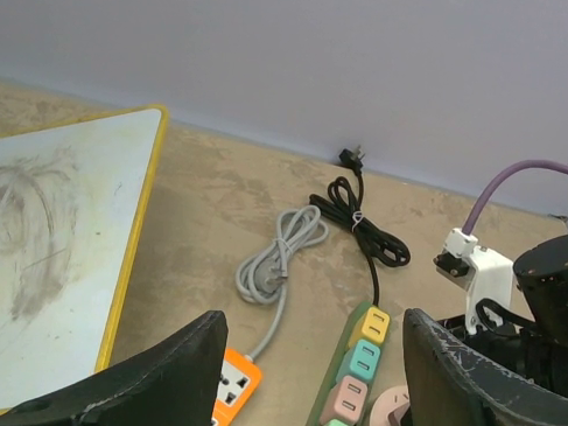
**Question:** What's the approach-axis offset to the white board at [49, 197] from the fingertips, in cm? Number only.
**Answer:** 20.7

**Question:** Say how far the tool tip is from the orange power strip. Use cm. Number only.
**Answer:** 30.3

**Question:** lateral offset of the white board from the gripper fingers, in cm?
**Answer:** left 23.8

